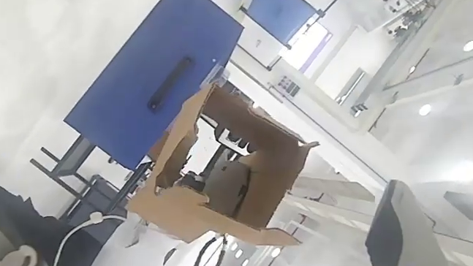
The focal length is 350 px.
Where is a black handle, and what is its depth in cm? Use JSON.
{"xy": [185, 63], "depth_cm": 73.4}
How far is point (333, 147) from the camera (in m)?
6.13
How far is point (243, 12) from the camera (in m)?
5.55
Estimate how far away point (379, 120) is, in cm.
684.5
